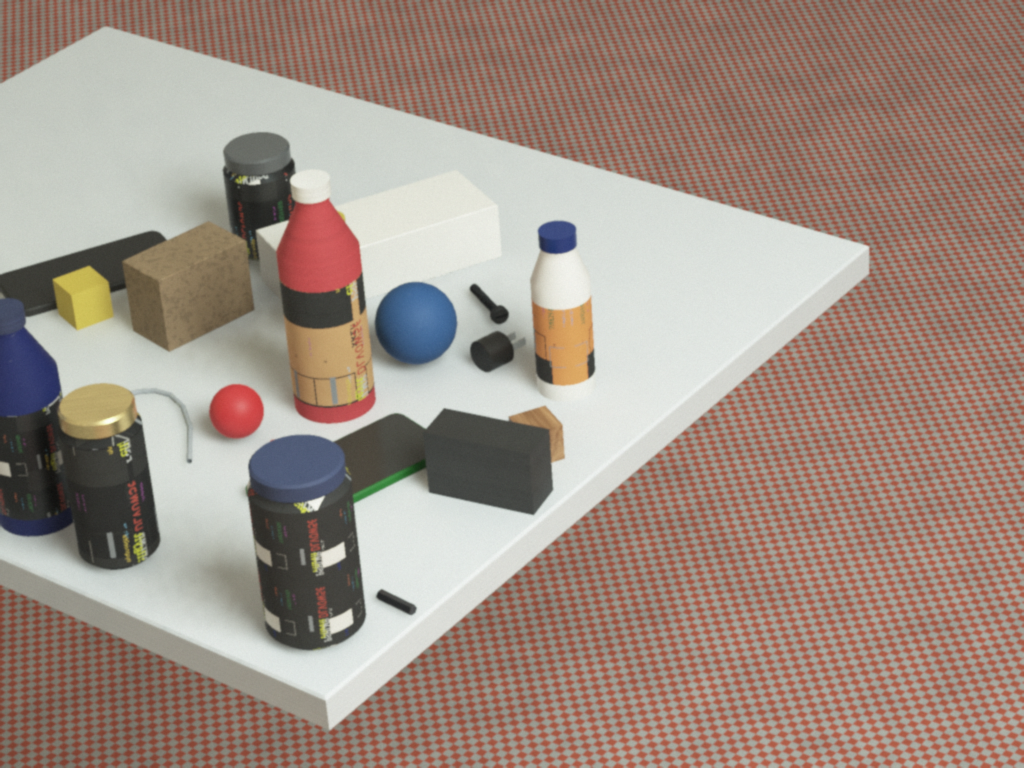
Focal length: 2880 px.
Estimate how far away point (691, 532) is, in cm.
332.1
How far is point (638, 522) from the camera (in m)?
3.344
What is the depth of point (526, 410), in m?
2.259
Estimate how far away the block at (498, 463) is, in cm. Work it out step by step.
Real size ≈ 9.6 cm
Opposite edges: (425, 448), (551, 474)
Apparent size = √((551 − 425)² + (474 − 448)²) = 129 px
Distance = focal length × real size / apparent size = 2880 × 9.6 / 129 = 214.3 cm
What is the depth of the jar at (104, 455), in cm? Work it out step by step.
Real size ≈ 13.8 cm
Opposite edges: (92, 384), (123, 568)
Apparent size = √((123 − 92)² + (568 − 384)²) = 187 px
Distance = focal length × real size / apparent size = 2880 × 13.8 / 187 = 212.5 cm
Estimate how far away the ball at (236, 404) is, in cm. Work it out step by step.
Real size ≈ 4.2 cm
Opposite edges: (236, 384), (236, 438)
Apparent size = 438 − 384 = 54 px
Distance = focal length × real size / apparent size = 2880 × 4.2 / 54 = 224.0 cm
